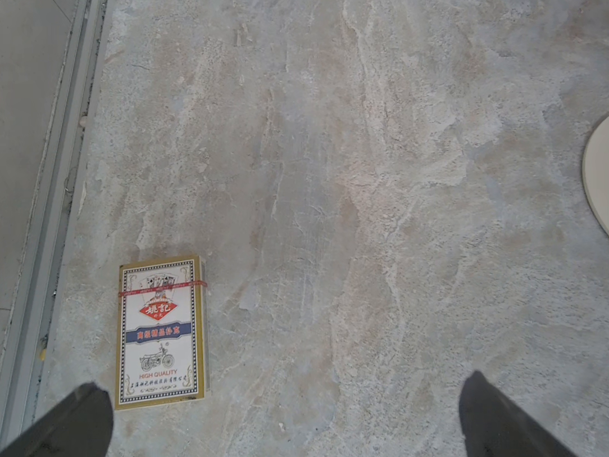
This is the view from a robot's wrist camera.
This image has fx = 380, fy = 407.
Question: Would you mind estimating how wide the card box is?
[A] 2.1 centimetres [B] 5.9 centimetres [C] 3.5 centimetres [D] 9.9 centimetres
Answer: [B]

